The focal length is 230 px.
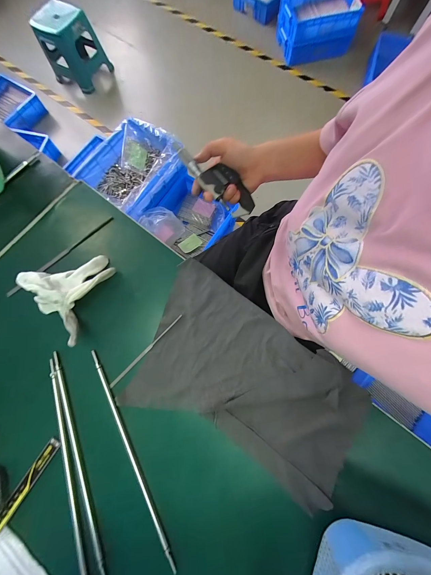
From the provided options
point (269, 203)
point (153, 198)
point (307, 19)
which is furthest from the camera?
point (307, 19)

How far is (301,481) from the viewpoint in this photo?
0.956 ft

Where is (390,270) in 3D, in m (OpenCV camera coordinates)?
(0.145, -0.015, 0.184)

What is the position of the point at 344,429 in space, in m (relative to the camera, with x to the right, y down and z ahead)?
(0.169, 0.185, 0.299)

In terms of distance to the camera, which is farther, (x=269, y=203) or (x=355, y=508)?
(x=269, y=203)

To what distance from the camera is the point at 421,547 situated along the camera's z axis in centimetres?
26.0

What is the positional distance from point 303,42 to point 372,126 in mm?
1481

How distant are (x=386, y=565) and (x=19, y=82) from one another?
1932 millimetres

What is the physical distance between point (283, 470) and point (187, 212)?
3.089 ft

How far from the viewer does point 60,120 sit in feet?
3.976

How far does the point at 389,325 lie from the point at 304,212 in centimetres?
14.3

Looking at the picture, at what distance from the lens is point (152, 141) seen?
92.5cm

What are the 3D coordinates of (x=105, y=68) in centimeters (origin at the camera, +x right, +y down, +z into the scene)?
(-57.4, -114.6, 115.2)

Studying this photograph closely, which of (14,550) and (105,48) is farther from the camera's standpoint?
(105,48)

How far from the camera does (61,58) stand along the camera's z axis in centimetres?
100.6

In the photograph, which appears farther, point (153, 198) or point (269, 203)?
point (153, 198)

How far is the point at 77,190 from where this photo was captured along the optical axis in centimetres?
38.5

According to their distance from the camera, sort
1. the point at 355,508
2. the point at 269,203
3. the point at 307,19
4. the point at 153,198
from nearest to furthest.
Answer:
the point at 355,508, the point at 269,203, the point at 153,198, the point at 307,19

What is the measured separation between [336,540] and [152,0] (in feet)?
6.529

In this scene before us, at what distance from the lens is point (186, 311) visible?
13.46 inches

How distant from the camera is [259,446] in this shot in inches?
11.89

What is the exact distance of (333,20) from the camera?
1.050m
